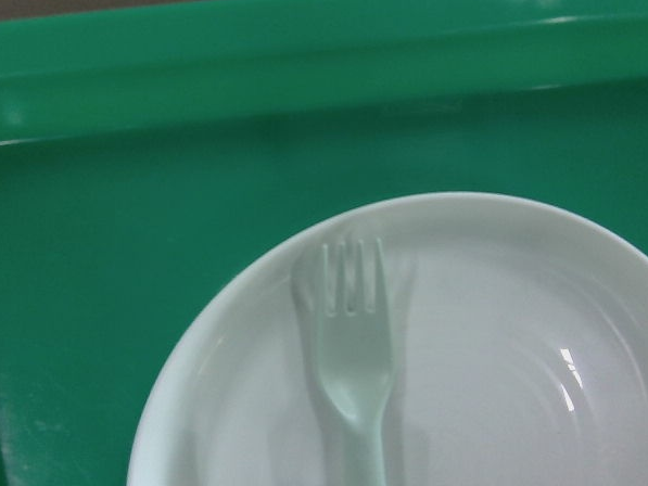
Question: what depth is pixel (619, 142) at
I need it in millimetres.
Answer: 161 millimeters

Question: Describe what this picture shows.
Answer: A pale green fork rests on a shiny white plate, which sits on a green tray with a raised edge.

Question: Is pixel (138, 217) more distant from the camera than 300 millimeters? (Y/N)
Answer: N

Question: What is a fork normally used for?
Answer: Picking up and eating food

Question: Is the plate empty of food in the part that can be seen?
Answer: Yes, no food is visible.

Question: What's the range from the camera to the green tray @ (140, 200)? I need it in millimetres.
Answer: 154 millimeters

